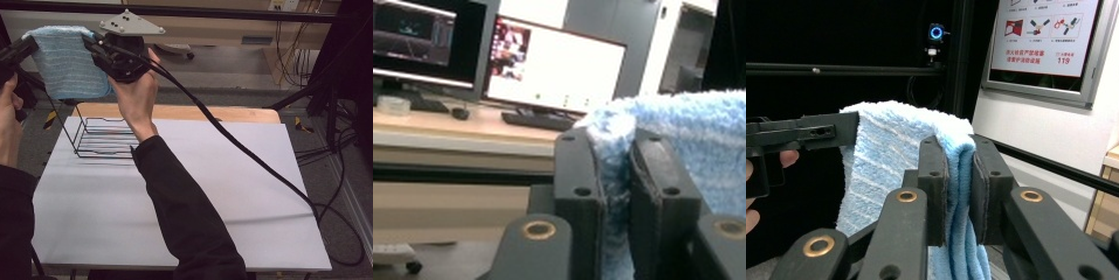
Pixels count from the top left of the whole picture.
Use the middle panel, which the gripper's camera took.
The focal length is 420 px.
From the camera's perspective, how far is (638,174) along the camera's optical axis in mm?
89

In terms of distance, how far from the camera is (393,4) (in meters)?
1.529

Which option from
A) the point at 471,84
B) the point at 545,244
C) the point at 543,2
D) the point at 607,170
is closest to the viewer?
the point at 545,244

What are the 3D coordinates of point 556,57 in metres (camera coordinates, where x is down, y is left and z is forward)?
(-0.357, 0.012, 1.821)

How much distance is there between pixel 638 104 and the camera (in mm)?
126

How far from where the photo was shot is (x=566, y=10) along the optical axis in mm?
4314

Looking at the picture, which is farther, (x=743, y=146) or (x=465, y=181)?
(x=465, y=181)

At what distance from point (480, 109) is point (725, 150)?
1656 millimetres

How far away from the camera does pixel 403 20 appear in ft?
5.113

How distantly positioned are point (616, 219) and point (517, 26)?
1.704 m

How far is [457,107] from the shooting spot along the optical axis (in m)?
1.619

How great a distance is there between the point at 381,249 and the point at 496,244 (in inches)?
24.58

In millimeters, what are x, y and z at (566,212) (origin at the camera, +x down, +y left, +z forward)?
(14, -1, 79)

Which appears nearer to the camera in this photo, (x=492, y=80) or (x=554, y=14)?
(x=492, y=80)

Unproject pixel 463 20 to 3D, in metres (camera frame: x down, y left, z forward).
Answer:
(-0.472, 0.379, 1.662)

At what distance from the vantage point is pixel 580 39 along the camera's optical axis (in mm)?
1836

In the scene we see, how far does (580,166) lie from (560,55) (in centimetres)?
177.7

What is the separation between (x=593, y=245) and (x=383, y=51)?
1.654 metres

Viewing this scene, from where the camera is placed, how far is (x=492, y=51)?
5.644 feet

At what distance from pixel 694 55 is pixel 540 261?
568.8 cm

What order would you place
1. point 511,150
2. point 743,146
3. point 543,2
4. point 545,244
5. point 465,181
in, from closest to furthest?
point 545,244 → point 743,146 → point 465,181 → point 511,150 → point 543,2

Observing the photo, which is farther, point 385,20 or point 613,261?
point 385,20

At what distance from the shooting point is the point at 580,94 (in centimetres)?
191.5
